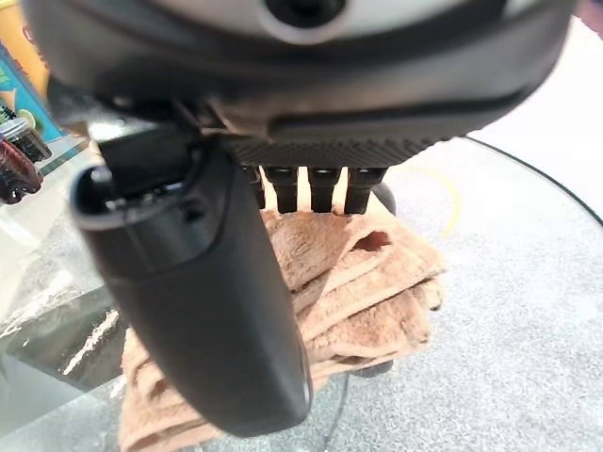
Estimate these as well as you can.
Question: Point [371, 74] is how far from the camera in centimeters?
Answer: ~5.0 cm

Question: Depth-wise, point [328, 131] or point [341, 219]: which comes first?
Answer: Point [328, 131]

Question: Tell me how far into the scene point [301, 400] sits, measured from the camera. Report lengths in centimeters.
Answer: ~10.4 cm

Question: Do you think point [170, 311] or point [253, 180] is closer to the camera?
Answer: Point [170, 311]

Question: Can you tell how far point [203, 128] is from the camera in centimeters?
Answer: ~5.9 cm

